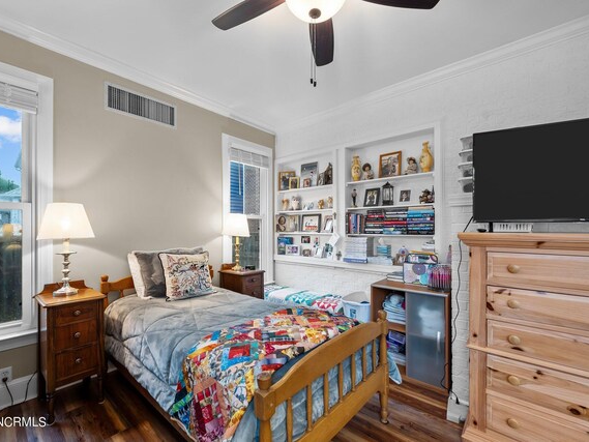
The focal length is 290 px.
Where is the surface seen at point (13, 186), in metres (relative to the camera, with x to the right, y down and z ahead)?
(-2.19, -0.27, 2.20)

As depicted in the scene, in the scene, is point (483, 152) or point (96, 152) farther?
point (96, 152)

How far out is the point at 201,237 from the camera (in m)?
3.34

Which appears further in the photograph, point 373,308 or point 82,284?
point 373,308

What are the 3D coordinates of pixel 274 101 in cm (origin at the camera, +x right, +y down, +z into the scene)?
(-24, -143, 351)

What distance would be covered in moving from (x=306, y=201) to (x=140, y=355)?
280cm

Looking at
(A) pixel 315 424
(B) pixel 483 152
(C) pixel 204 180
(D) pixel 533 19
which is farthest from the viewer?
(C) pixel 204 180

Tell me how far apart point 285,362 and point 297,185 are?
2.99 m

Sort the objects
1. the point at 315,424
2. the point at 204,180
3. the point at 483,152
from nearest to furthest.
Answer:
1. the point at 315,424
2. the point at 483,152
3. the point at 204,180

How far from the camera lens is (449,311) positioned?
233 centimetres

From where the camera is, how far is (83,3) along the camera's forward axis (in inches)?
76.3

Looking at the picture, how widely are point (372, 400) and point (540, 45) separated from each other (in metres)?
3.07

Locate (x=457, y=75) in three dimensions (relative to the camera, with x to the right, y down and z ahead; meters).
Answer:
(1.52, -1.37, 2.81)

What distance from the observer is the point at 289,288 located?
13.2ft

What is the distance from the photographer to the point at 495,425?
5.53 feet

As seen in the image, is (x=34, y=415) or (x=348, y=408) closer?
(x=348, y=408)

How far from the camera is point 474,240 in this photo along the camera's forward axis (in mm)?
1721

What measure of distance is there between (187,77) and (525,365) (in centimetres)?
345

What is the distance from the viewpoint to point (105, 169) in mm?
2593

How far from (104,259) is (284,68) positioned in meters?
2.41

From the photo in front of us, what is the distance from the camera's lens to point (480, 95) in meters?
2.69

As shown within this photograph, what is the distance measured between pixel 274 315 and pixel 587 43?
3.05 metres

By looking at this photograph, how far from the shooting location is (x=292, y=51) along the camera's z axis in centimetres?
250
